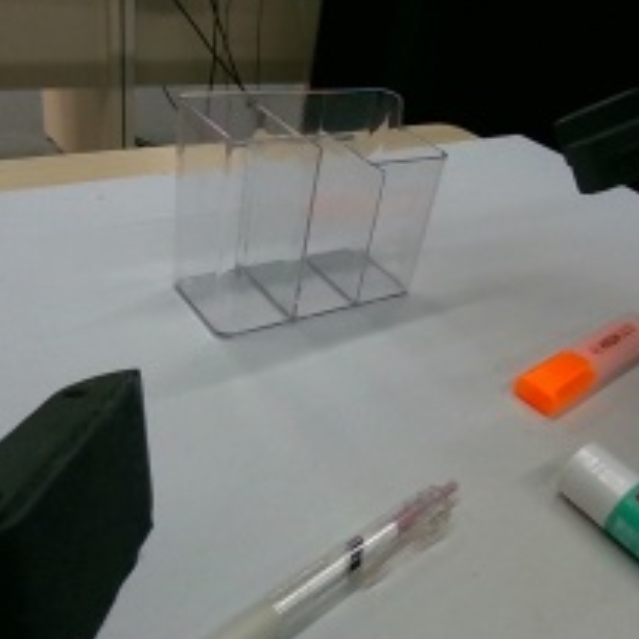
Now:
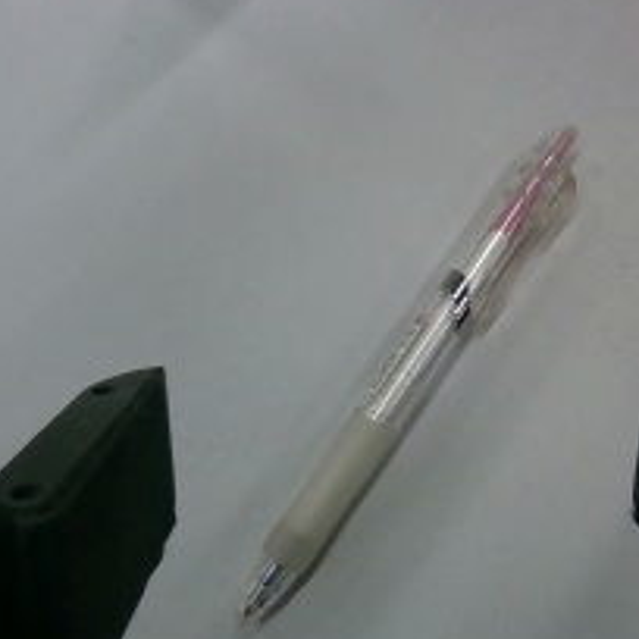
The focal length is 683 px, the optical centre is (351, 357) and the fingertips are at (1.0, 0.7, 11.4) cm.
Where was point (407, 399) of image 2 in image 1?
[302, 605]
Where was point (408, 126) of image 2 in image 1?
[351, 453]
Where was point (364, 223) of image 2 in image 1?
[305, 496]
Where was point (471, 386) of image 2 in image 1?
[348, 622]
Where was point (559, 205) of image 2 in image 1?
[438, 524]
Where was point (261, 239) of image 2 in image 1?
[234, 486]
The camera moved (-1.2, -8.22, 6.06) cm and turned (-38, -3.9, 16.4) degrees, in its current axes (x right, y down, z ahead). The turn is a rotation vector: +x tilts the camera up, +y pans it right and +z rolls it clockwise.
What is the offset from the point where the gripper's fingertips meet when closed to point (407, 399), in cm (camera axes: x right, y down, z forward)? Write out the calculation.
Same point in image 1: (302, 605)
Lens distortion: small
Corrected for the turn = (302, 605) rotated by (38, 3.9, -16.4) degrees = (355, 138)
Disparity in y = 138 - 399 = -261 px
Pixels from centre = 138 - 357 = -219 px
Depth = (focal length * move down - pixels from centre * move ahead) / disparity = (683 * (-8.22) - (-219) * 6.06) / (-261) = (-5614.26 - (-1327.14)) / (-261) = -4287.12 / (-261) = 16.4 cm
Right of the camera = (x - centre x) * depth / focal length = (407 - 351) * 16.4 / 683 = 1.3 cm
Down from the camera = (y - centre y) * depth / focal length = (399 - 357) * 16.4 / 683 = 1.0 cm
Offset = (right, down, depth) - fingertips = (1.3, 1.0, 16.4) - (1.0, 0.7, 11.4) = (0.3, 0.3, 5.0) cm
Between the fingers? no
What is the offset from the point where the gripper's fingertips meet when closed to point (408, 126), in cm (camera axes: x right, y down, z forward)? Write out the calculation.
Same point in image 1: (351, 453)
Lens distortion: small
Corrected for the turn = (351, 453) rotated by (38, 3.9, -16.4) degrees = (360, -43)
Disparity in y = -43 - 126 = -169 px
Pixels from centre = -43 - 357 = -400 px
Depth = (focal length * move down - pixels from centre * move ahead) / disparity = (683 * (-8.22) - (-400) * 6.06) / (-169) = (-5614.26 - (-2424)) / (-169) = -3190.26 / (-169) = 18.9 cm
Right of the camera = (x - centre x) * depth / focal length = (408 - 351) * 18.9 / 683 = 1.6 cm
Down from the camera = (y - centre y) * depth / focal length = (126 - 357) * 18.9 / 683 = -6.4 cm
Offset = (right, down, depth) - fingertips = (1.6, -6.4, 18.9) - (1.0, 0.7, 11.4) = (0.6, -7.1, 7.5) cm
Between the fingers? no
